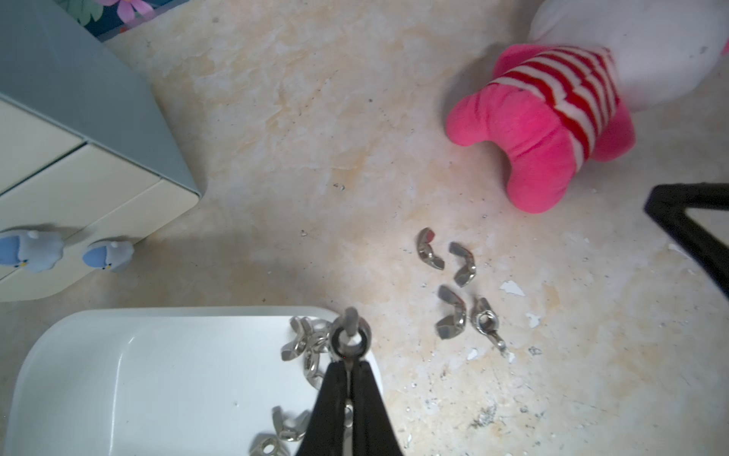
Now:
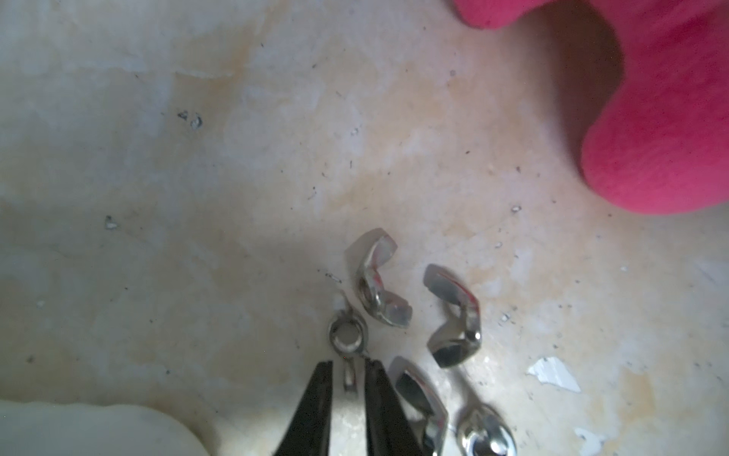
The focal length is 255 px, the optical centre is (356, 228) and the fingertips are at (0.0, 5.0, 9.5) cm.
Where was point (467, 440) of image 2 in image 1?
[476, 320]
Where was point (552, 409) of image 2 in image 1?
[514, 305]
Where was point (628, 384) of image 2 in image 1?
[546, 290]
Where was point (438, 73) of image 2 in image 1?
[444, 163]
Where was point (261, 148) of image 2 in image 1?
[371, 197]
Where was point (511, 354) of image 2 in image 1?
[491, 280]
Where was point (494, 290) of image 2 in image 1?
[480, 252]
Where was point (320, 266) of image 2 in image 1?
[401, 246]
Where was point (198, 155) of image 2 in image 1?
[343, 202]
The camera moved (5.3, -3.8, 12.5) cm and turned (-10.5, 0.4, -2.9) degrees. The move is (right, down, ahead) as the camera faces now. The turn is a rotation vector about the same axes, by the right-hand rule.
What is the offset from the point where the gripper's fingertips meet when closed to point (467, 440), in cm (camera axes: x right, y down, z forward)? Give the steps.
Match in image 1: (476, 320)
Lens distortion: small
With the camera's turn undone = (476, 320) rotated by (10.5, -0.4, 2.9) degrees = (465, 275)
Parallax in y = 275 - 440 = -165 px
Pixels from centre = 275 - 228 = 47 px
Depth = (focal length * move down - pixels from centre * move ahead) / parallax = (255 * (-3.8) - 47 * 12.5) / (-165) = (-969 - 587.5) / (-165) = -1556.5 / (-165) = 9.4 cm
Right of the camera ≈ 4.2 cm
Down from the camera ≈ 7.4 cm
From the fingertips = (right, down, depth) - fingertips = (4.2, 7.4, 9.4) - (0.0, 5.0, 9.5) = (4.2, 2.4, -0.1) cm
Between the fingers? no
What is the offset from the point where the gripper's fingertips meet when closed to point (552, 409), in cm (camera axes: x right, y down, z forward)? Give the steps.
Match in image 1: (514, 305)
Lens distortion: small
With the camera's turn undone = (514, 305) rotated by (10.5, -0.4, 2.9) degrees = (503, 263)
Parallax in y = 263 - 409 = -146 px
Pixels from centre = 263 - 228 = 35 px
Depth = (focal length * move down - pixels from centre * move ahead) / parallax = (255 * (-3.8) - 35 * 12.5) / (-146) = (-969 - 437.5) / (-146) = -1406.5 / (-146) = 9.6 cm
Right of the camera ≈ 7.5 cm
Down from the camera ≈ 6.4 cm
From the fingertips = (right, down, depth) - fingertips = (7.5, 6.4, 9.6) - (0.0, 5.0, 9.5) = (7.5, 1.4, 0.1) cm
Between the fingers? no
